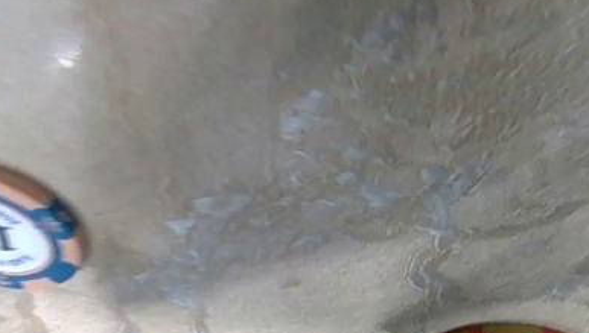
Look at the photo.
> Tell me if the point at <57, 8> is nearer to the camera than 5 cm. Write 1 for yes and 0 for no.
0
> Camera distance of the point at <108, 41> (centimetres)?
9.6
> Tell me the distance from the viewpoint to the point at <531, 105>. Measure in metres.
0.099
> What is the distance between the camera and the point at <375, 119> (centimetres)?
10.3
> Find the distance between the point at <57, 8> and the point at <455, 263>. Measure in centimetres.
8.4
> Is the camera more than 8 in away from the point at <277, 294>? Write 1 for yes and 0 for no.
0
